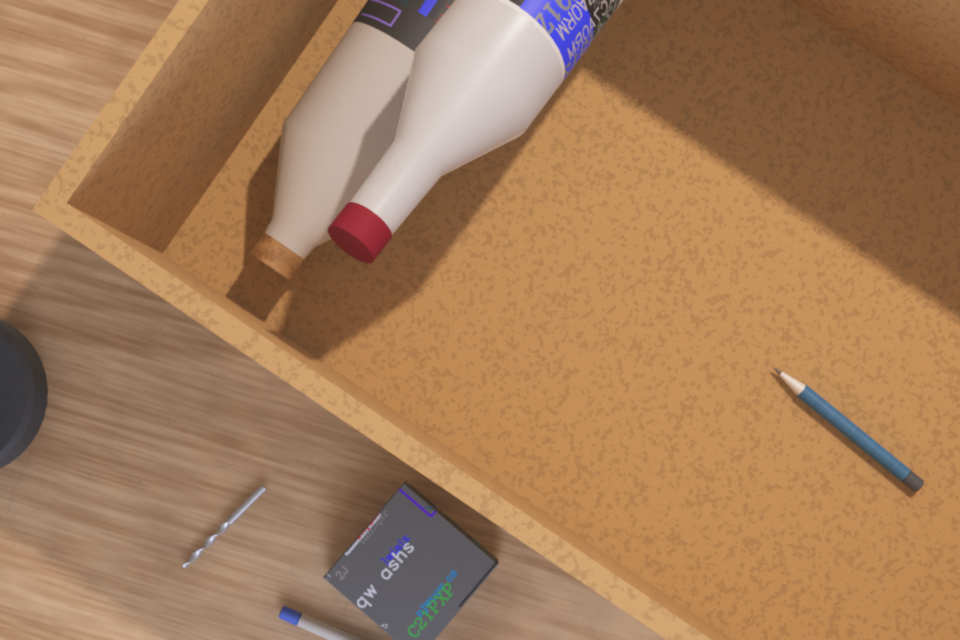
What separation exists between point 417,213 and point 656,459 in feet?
0.741

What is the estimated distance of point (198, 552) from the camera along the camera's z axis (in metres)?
0.907

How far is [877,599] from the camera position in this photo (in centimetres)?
90.7

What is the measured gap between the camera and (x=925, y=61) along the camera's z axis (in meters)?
0.892

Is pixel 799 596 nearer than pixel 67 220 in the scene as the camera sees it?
No

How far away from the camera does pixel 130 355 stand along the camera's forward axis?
920mm

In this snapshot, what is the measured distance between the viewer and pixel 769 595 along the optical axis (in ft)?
2.976

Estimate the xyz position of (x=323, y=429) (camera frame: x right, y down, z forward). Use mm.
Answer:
(-103, 72, 917)

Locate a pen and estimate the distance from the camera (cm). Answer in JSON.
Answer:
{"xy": [853, 433], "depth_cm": 90.5}

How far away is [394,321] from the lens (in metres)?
0.919

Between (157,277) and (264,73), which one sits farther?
(264,73)

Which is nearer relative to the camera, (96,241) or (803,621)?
(96,241)

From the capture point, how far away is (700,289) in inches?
36.26

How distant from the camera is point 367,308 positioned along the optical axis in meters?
0.920

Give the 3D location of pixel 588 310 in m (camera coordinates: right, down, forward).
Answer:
(0.072, -0.006, 0.920)

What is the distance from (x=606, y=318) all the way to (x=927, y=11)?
274 millimetres

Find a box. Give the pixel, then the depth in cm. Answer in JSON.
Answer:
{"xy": [411, 567], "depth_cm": 88.2}

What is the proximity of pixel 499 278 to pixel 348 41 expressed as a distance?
7.20 inches

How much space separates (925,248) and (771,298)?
0.108 m
